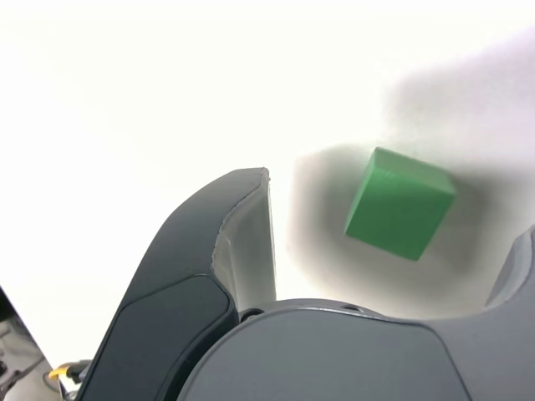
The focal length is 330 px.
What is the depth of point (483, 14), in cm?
14.7
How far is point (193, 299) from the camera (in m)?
0.07
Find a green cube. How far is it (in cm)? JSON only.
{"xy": [405, 195], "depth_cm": 15.4}
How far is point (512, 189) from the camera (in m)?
0.17
